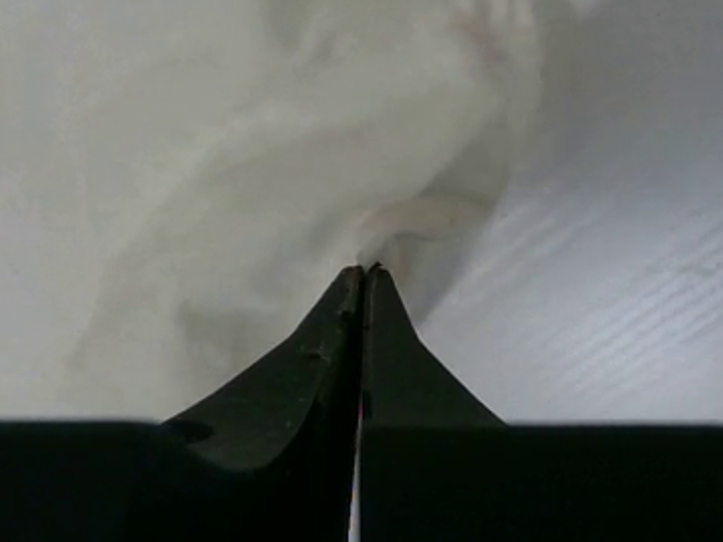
Operator: Pick the nearer of the spot at x=174, y=365 and the spot at x=558, y=299.
Robot: The spot at x=558, y=299.
Operator: How far does the spot at x=550, y=140 lie from the point of view of this shot?
Robot: 0.155 m from the camera.
Operator: Which is further off, the spot at x=228, y=244 or the spot at x=381, y=140?
Robot: Probably the spot at x=228, y=244.
Operator: Find the distance between the spot at x=139, y=41 and the camera.
Robot: The camera is 0.178 m from the spot at x=139, y=41.
